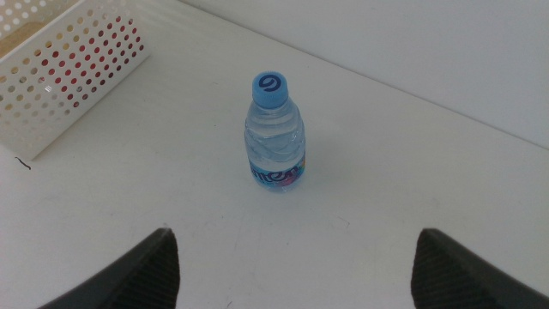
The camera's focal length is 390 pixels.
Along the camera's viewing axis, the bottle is 14in out.
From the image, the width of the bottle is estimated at 2in.
